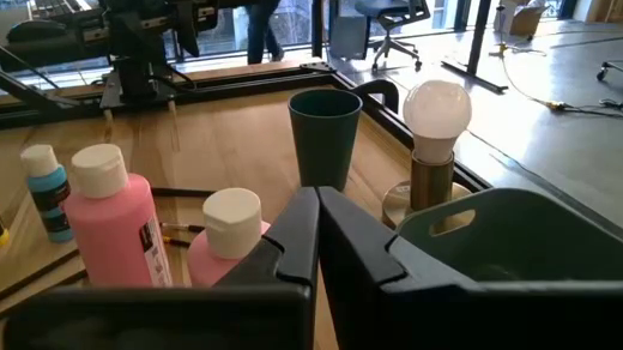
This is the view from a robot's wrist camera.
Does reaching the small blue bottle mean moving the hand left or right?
left

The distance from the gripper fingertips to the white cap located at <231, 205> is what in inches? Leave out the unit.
3.0

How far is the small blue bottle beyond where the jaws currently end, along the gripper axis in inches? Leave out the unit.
9.0

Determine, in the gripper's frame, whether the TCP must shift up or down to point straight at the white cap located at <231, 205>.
down

